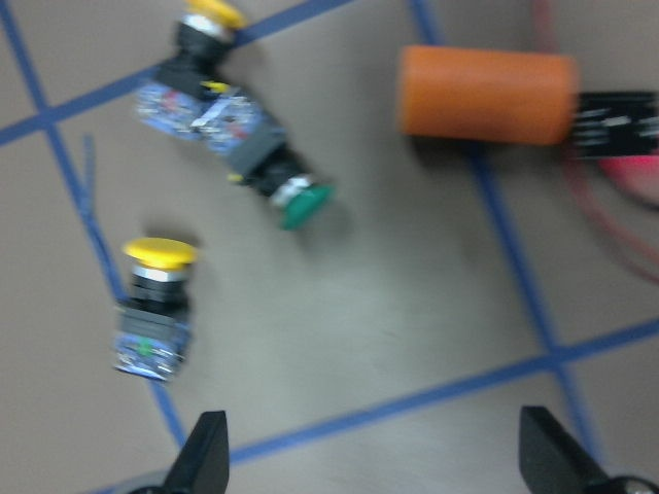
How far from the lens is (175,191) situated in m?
0.30

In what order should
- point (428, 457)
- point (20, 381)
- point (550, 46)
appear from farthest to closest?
point (20, 381), point (428, 457), point (550, 46)

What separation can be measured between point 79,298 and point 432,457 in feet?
0.82

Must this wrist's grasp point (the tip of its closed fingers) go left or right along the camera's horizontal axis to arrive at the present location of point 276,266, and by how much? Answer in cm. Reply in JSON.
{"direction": "left", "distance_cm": 4.8}

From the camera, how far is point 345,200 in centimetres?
29.2

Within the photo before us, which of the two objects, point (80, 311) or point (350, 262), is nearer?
point (350, 262)

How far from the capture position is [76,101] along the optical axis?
30.1 cm

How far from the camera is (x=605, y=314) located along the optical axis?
0.933ft

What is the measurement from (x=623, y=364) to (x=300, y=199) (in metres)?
0.22

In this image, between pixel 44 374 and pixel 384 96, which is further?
pixel 44 374

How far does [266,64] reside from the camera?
0.944ft

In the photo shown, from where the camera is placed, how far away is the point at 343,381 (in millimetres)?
303

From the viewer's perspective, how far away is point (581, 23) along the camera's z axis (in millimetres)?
271

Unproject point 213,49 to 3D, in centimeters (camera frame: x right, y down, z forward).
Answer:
(-6.6, -11.1, 26.7)

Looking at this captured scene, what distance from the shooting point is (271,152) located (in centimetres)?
26.5

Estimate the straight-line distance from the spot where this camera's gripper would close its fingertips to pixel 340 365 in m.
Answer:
0.14

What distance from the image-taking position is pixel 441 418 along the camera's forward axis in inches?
11.79

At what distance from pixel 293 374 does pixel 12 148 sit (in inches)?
9.20

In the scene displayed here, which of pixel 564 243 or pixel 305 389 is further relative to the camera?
pixel 305 389

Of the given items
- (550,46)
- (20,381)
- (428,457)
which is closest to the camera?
(550,46)

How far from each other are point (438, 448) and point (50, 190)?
0.30m

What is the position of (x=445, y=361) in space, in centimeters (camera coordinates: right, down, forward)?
(7.0, 7.0, 29.5)

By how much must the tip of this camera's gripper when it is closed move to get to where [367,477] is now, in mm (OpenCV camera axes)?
(10, 89, 147)

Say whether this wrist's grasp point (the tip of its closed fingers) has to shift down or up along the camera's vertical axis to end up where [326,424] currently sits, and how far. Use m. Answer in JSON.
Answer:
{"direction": "down", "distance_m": 0.055}

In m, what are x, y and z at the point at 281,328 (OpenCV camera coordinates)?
(-0.032, 0.051, 0.304)

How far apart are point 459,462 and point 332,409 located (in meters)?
0.09

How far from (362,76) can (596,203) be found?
0.16 meters
